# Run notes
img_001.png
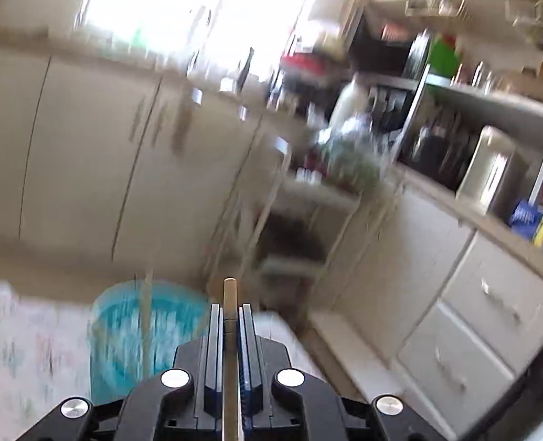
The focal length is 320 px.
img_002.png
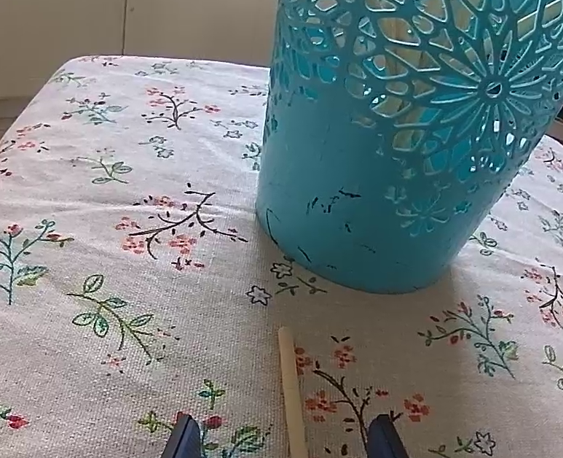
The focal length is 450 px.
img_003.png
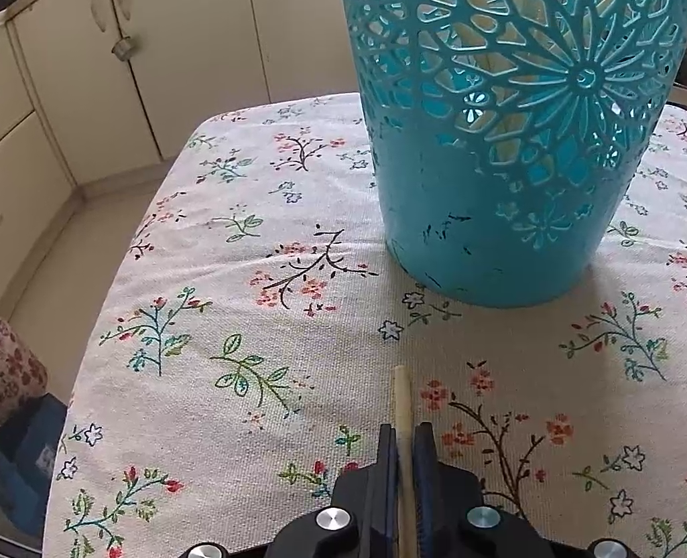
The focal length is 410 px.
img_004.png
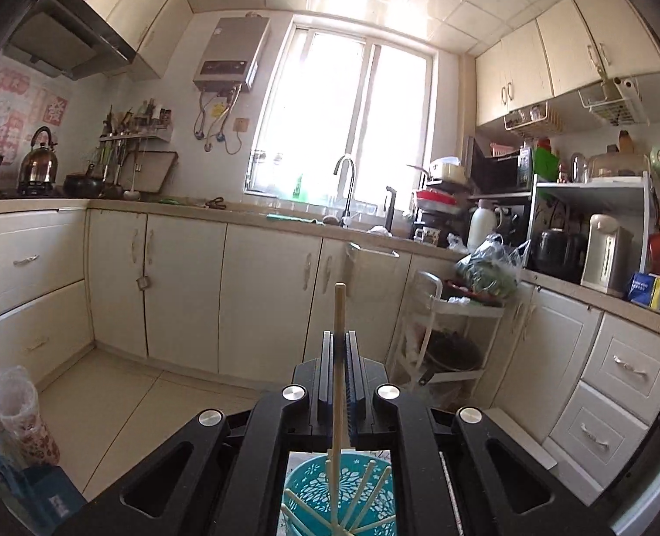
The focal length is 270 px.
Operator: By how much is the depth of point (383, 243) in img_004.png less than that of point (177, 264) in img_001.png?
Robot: 20.9 centimetres
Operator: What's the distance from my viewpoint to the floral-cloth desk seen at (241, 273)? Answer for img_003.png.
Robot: 19.0 centimetres
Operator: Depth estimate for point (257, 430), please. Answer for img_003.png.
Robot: 13.3 centimetres
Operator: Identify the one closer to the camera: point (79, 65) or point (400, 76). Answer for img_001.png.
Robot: point (79, 65)
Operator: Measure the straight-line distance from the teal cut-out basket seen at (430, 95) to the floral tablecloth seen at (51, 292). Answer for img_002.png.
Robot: 14.6 centimetres
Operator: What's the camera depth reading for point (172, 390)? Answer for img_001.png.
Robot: 6.7 centimetres
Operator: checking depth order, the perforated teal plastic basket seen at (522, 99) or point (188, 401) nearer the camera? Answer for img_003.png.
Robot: the perforated teal plastic basket seen at (522, 99)
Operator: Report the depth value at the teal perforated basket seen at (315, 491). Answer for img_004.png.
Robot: 20.1 centimetres
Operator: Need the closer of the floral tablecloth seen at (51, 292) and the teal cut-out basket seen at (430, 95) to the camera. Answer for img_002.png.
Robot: the teal cut-out basket
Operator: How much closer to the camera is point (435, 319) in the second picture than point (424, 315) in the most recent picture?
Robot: 73.6 centimetres
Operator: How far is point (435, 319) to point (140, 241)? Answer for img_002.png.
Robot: 12.9 centimetres
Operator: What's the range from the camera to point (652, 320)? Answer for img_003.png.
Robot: 14.2 centimetres
